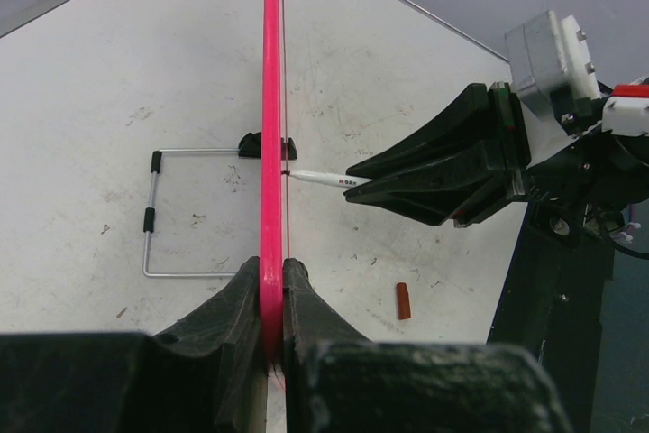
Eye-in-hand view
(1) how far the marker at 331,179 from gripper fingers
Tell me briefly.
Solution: I'd put it at 17.1 centimeters.
